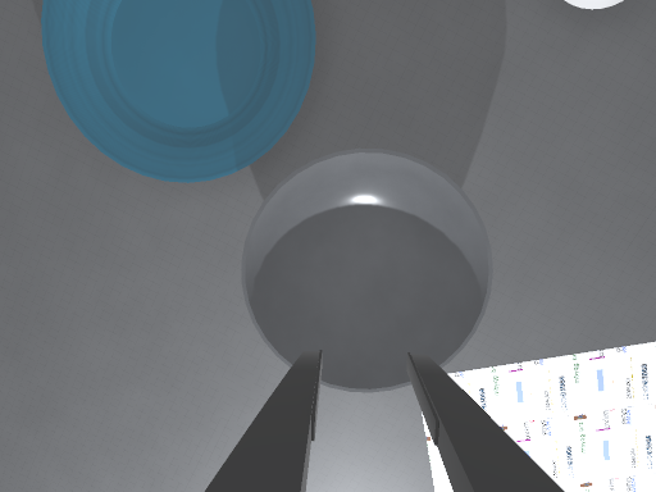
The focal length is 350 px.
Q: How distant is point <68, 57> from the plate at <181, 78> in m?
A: roughly 0.09 meters
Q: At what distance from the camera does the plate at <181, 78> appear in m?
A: roughly 0.30 meters
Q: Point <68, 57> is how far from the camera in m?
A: roughly 0.29 meters
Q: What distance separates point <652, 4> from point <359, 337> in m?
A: roughly 0.36 meters
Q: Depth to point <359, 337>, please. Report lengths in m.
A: roughly 0.31 meters
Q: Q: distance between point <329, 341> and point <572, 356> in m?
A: roughly 0.23 meters
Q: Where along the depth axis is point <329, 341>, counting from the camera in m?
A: roughly 0.31 meters
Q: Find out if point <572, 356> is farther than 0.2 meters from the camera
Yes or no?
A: yes
